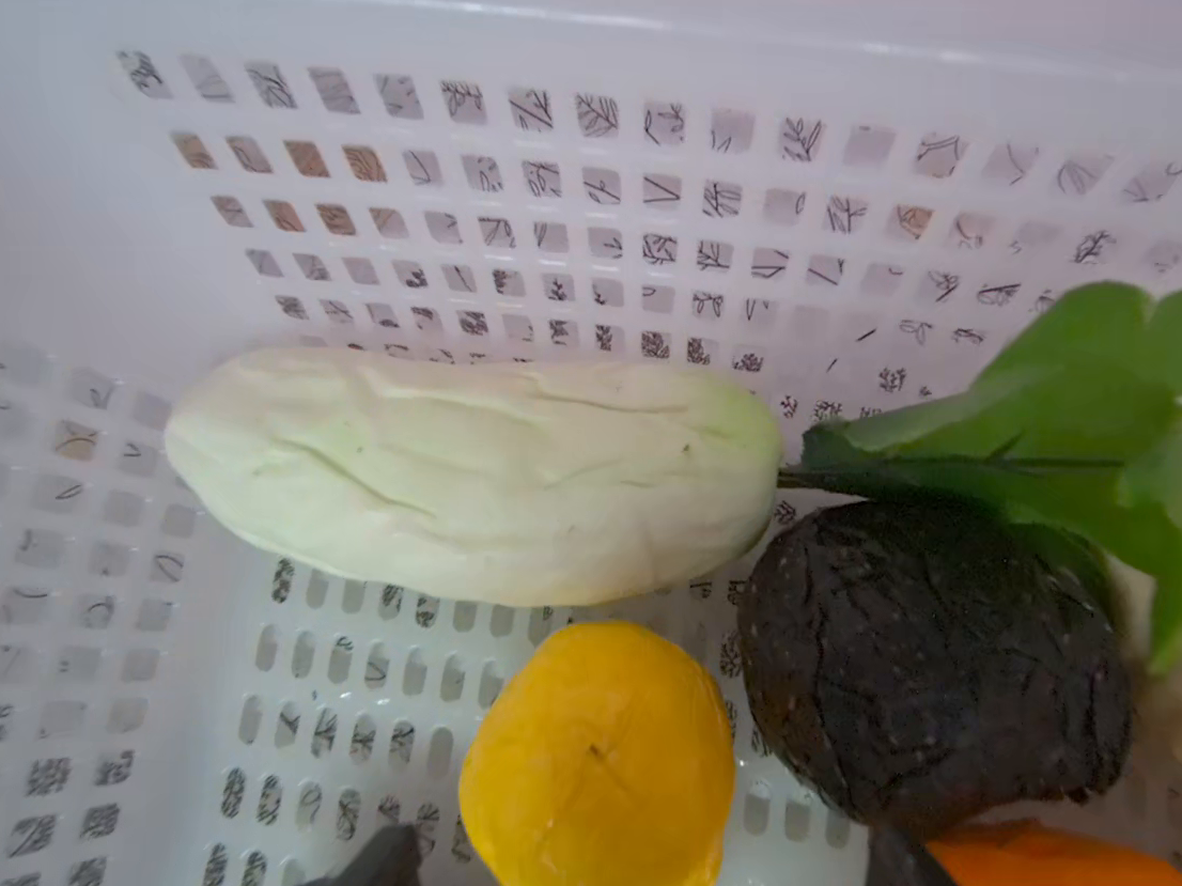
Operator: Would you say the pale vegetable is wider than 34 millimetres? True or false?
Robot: True
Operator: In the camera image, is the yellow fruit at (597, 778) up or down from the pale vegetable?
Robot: Down
